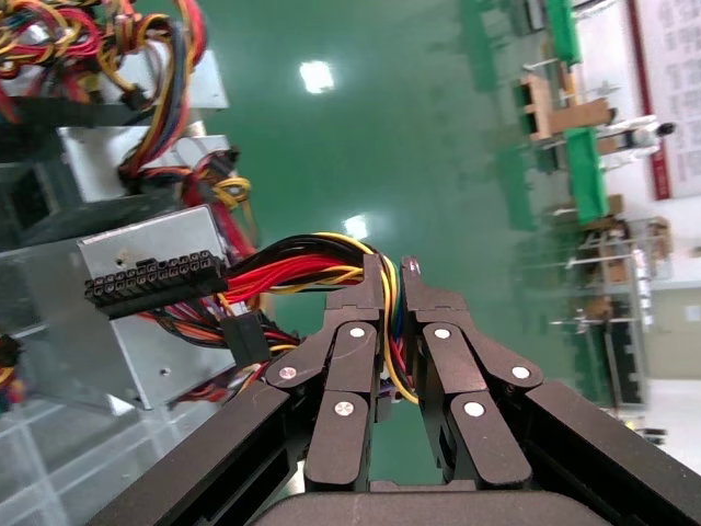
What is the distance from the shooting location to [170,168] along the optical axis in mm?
414

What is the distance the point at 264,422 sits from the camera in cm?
8.8

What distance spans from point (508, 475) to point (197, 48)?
0.496m

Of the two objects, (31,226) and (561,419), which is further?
(31,226)

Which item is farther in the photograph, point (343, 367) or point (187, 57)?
point (187, 57)

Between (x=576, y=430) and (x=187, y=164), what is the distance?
0.409 m

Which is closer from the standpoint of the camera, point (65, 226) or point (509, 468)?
point (509, 468)

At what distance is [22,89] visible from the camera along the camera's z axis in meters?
0.356

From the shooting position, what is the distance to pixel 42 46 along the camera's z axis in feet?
1.103

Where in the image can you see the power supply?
(138, 318)

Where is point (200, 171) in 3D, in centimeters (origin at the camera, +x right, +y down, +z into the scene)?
(-12.5, -7.6, 40.2)

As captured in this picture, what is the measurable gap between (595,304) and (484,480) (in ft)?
20.794

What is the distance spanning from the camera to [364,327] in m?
0.119

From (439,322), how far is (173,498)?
7.2cm

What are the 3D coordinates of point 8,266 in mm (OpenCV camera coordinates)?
(-318, 4, 445)

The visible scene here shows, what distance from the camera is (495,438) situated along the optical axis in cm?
8.1

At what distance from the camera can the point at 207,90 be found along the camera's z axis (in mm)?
496

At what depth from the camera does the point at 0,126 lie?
33.5 centimetres
